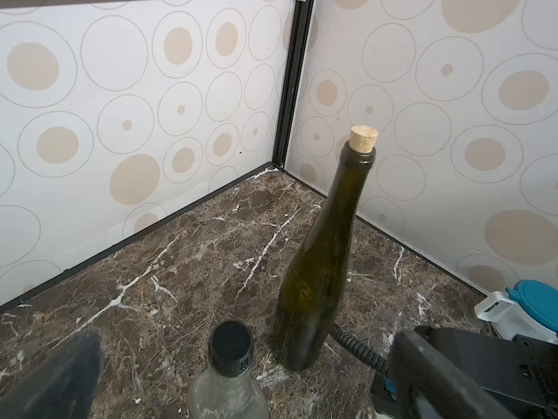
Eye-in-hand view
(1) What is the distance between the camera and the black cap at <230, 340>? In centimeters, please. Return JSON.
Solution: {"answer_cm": 18.2}
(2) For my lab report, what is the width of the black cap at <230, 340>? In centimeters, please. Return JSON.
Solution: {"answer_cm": 2.7}
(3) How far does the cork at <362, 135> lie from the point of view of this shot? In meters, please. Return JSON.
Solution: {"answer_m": 0.247}
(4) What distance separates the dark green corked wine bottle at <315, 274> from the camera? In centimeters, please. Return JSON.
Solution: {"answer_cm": 32.4}
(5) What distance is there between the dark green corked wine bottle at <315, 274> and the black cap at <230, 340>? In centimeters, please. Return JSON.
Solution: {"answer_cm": 16.7}
